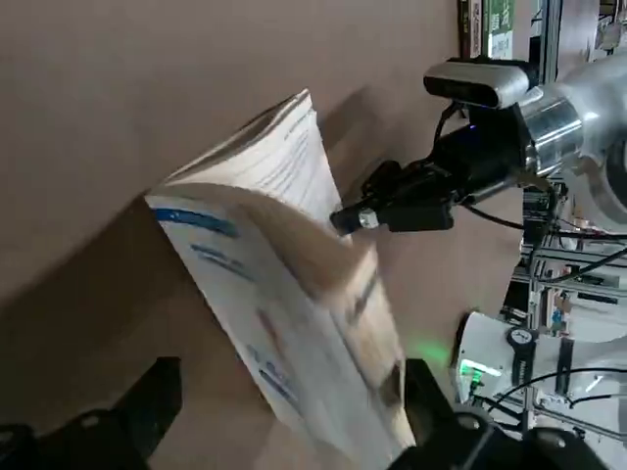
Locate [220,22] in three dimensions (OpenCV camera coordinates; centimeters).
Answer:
(-6.3, -14.5, 25.1)

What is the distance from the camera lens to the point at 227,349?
0.290m

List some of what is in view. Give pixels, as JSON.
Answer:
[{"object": "blue band", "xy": [197, 220]}]

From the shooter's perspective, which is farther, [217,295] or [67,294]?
[217,295]

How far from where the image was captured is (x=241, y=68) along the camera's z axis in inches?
10.57

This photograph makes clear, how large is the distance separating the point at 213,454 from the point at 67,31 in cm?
29.2

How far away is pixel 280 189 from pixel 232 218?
0.324 ft

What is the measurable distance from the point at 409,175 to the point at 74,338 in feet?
0.973

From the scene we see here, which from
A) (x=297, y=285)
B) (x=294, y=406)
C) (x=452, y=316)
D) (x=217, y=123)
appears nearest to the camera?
(x=297, y=285)

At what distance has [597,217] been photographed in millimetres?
371

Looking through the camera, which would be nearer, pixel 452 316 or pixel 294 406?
pixel 294 406

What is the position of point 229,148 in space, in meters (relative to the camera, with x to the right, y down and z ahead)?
(-0.057, -0.061, 0.253)

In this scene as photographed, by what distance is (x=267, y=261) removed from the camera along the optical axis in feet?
0.559

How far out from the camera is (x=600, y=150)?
34.5cm

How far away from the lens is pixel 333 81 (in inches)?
14.06

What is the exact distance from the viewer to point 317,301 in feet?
0.494

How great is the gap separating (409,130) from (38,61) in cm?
42.0

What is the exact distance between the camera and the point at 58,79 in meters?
0.182
